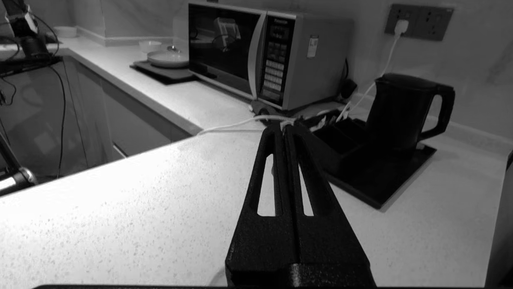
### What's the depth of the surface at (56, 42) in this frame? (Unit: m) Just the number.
1.382

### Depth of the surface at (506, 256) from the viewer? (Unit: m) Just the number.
0.837

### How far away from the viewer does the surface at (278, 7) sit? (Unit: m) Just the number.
1.116

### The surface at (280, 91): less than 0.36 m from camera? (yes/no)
No.

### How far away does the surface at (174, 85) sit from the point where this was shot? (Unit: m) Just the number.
0.992

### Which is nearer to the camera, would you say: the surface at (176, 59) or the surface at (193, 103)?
surface at (193, 103)

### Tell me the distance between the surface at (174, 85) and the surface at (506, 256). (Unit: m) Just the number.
1.233

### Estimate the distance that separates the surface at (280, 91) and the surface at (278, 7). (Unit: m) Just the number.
0.529

